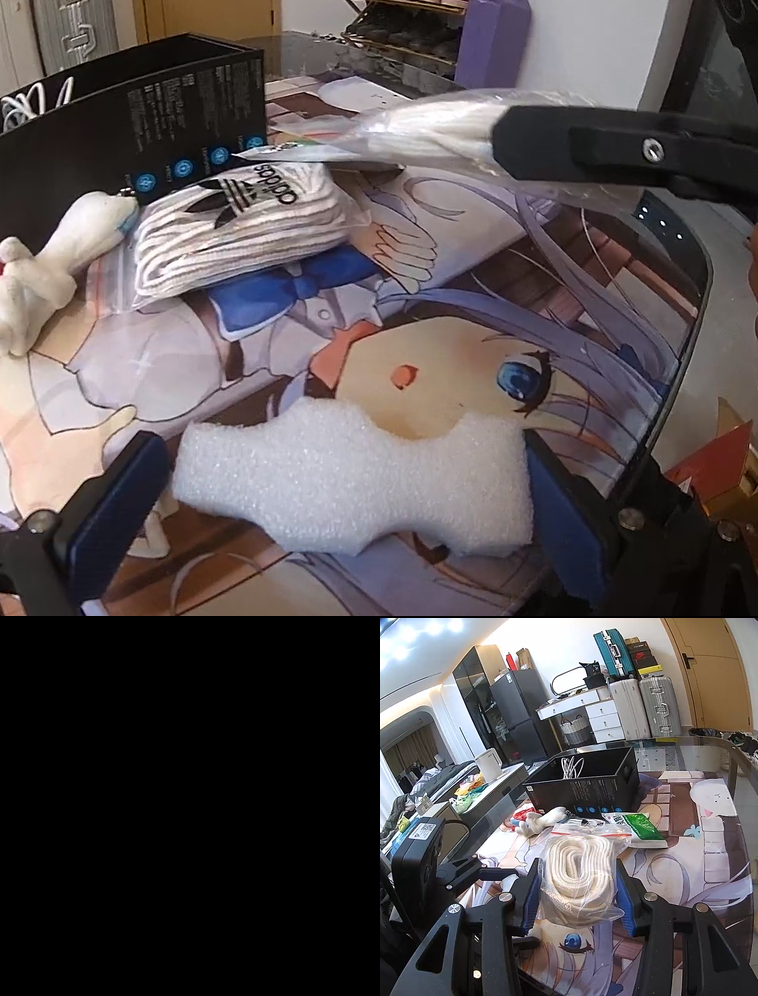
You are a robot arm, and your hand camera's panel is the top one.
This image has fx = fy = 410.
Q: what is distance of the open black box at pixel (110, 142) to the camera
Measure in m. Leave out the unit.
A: 0.147
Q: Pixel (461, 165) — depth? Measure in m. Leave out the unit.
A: 0.101
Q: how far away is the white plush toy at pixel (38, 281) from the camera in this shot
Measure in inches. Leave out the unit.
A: 4.7
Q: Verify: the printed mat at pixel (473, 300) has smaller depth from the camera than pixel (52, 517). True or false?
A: False.
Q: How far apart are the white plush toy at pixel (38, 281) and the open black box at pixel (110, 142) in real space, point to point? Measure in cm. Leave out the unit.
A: 7.4
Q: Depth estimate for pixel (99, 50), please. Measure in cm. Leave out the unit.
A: 115.0
